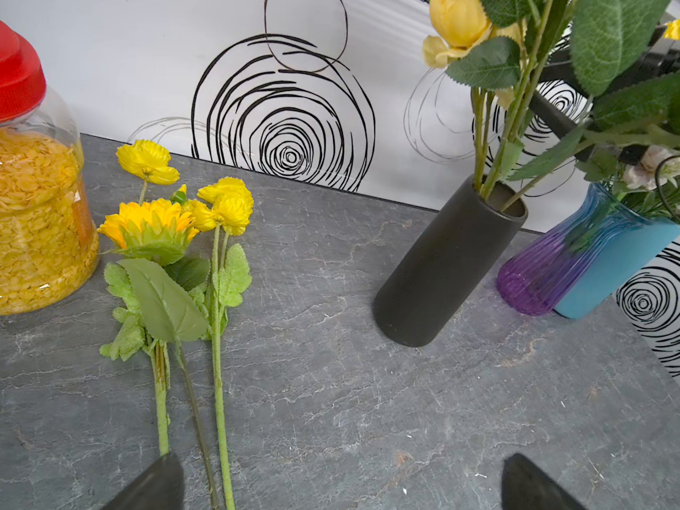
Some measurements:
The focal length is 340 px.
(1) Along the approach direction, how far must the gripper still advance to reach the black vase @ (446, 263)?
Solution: about 10.6 in
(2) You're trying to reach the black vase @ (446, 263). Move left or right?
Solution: right
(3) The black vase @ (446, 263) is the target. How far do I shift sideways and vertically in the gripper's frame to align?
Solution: right 4.4 in; down 2.7 in
